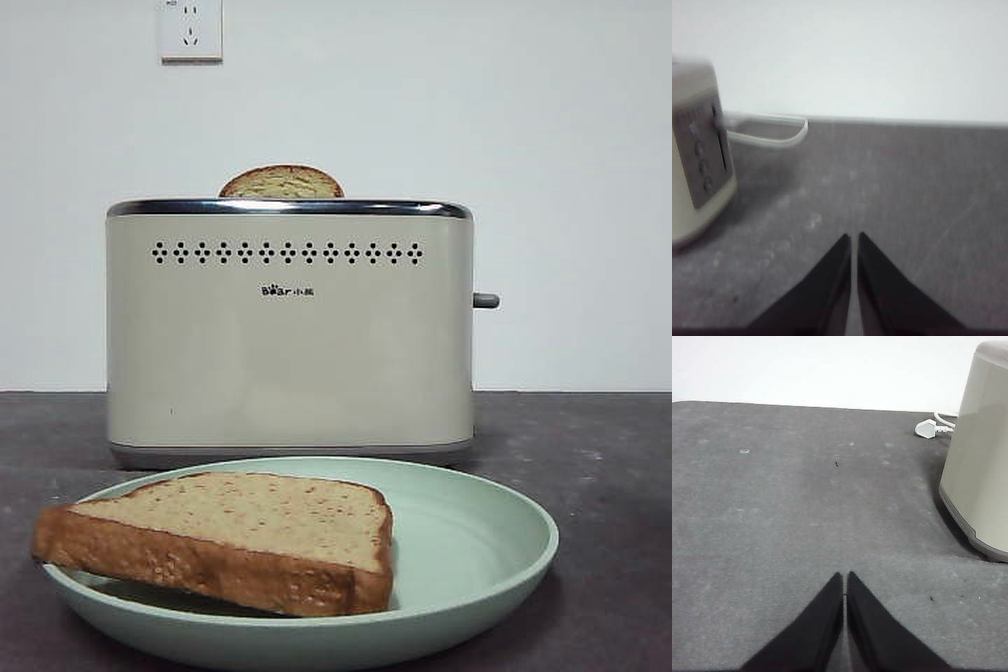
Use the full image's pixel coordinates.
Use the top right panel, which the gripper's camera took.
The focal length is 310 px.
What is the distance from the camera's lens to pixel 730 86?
2.493ft

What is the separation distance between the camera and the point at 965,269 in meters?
0.307

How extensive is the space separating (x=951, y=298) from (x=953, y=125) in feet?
1.625

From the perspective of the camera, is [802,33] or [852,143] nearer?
[852,143]

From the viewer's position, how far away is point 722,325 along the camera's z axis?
259mm

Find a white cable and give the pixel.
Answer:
(774,144)

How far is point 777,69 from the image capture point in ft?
2.361

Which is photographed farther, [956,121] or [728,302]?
[956,121]

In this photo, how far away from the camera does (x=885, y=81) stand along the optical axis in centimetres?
69.0

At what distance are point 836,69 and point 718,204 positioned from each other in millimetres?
438

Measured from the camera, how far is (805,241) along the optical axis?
0.352m

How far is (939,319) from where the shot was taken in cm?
6.8

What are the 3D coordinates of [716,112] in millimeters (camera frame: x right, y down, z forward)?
(-133, -60, 348)

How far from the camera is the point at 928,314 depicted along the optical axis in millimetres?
70

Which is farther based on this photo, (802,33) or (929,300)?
(802,33)

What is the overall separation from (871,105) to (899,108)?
0.065 meters

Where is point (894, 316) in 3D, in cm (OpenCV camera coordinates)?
(1.2, 3.3, 6.9)

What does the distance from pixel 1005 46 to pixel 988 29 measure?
50 mm

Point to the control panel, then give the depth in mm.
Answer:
(701, 156), 331 mm
